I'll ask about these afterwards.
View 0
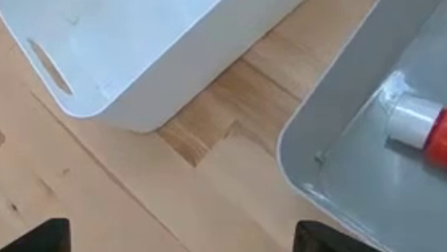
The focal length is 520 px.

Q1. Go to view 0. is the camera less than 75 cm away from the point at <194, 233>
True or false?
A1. true

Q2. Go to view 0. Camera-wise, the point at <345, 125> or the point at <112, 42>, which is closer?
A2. the point at <345, 125>

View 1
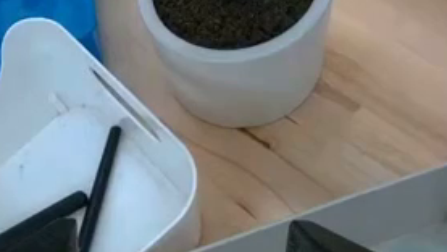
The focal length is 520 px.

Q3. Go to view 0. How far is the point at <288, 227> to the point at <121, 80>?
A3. around 16.3 cm

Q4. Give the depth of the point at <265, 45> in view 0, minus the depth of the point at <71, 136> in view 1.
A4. 5.5 cm

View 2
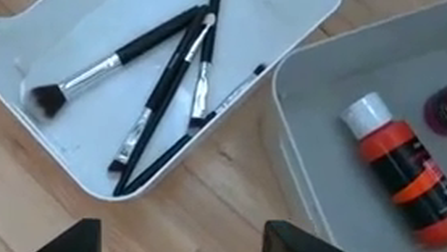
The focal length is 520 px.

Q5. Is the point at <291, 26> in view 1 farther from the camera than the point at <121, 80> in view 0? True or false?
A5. false

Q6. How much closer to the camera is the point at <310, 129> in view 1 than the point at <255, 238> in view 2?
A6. 4.9 cm

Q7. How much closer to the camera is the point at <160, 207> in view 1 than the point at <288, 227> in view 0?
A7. 4.6 cm

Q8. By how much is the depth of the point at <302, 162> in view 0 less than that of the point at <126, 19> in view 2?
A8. 6.6 cm

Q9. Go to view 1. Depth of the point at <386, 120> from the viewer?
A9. around 30.4 cm

